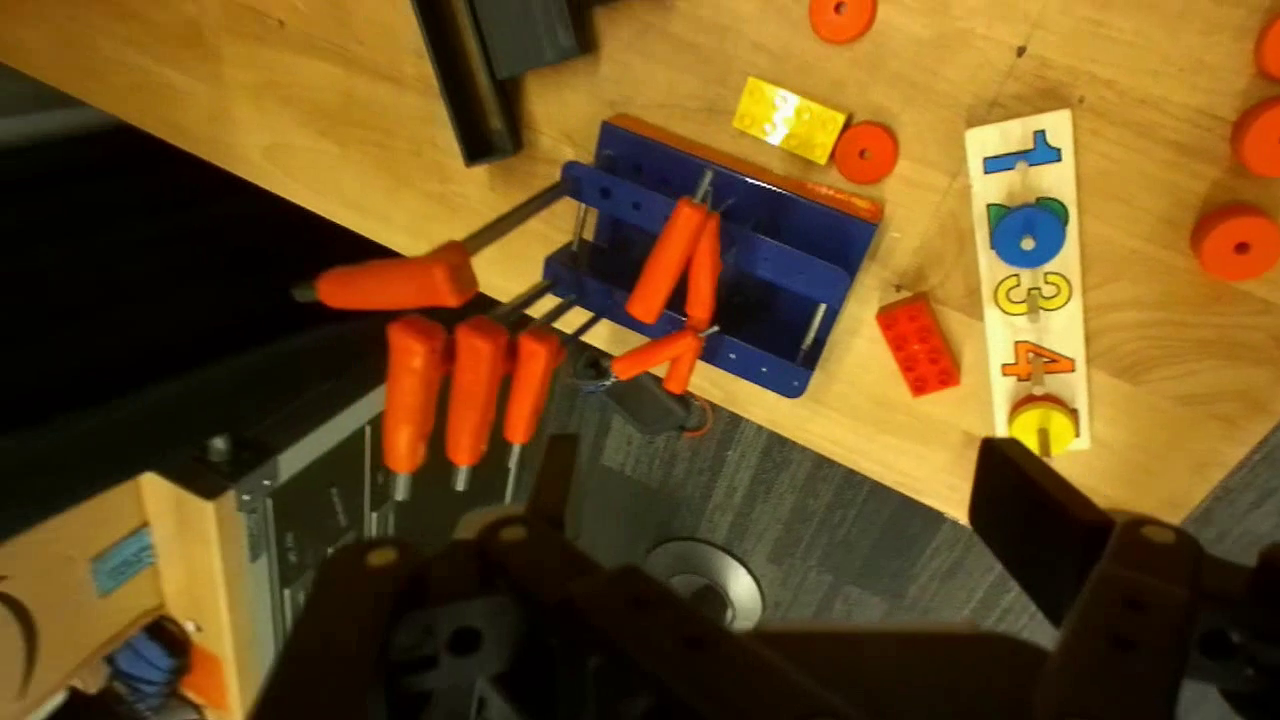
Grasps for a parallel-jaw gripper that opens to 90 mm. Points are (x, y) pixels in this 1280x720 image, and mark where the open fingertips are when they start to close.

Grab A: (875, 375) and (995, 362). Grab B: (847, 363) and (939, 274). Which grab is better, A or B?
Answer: A

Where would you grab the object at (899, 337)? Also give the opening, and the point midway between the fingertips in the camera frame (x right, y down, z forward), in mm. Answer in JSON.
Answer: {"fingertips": [[882, 352], [961, 327]], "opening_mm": 54, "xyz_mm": [186, -16, 493]}

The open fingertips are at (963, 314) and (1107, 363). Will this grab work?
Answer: Yes

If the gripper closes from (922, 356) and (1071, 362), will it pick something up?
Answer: No

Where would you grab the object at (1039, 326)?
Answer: [[964, 298], [1101, 284]]

